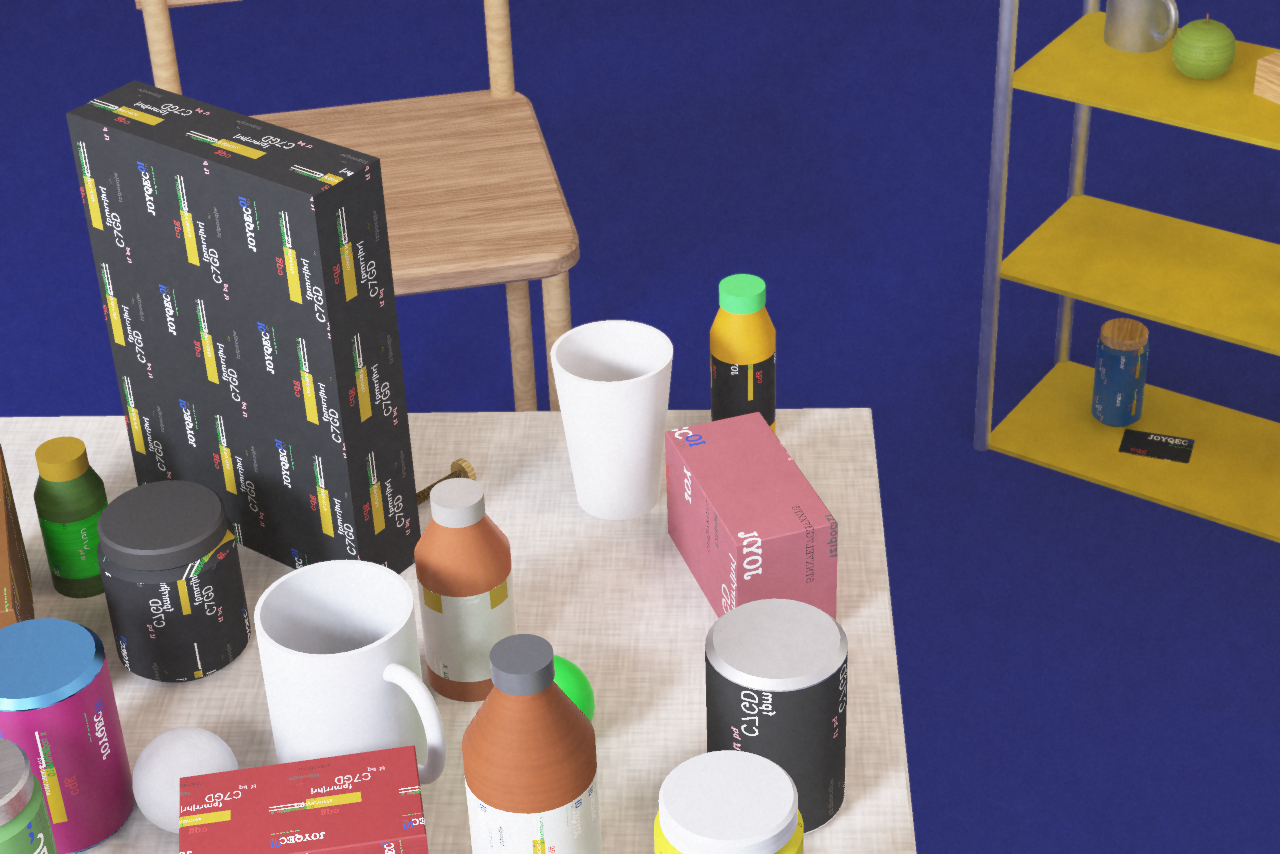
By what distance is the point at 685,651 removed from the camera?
4.296ft

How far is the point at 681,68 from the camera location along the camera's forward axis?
12.255 feet

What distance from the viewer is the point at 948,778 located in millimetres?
2259

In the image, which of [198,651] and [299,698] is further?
[198,651]

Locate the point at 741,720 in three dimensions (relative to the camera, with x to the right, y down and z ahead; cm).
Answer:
(5.2, 15.0, 113.3)

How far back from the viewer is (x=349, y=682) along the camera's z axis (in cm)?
114.9

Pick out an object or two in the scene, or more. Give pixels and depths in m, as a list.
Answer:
- bottle [743, 352]: 1.439 m
- ball [173, 765]: 1.162 m

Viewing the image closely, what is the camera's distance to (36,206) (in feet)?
11.124

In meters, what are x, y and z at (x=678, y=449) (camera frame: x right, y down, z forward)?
(0.023, 0.014, 1.347)

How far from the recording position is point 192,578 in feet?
4.129

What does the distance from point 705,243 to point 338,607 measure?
2.049 meters

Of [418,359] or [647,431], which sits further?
[418,359]

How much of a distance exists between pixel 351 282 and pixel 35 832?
1.195 ft

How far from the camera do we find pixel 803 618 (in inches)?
45.50

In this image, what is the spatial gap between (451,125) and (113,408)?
2.257ft

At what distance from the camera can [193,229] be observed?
4.212 ft

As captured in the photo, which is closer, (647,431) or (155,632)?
(155,632)

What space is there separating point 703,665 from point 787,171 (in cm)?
218.1
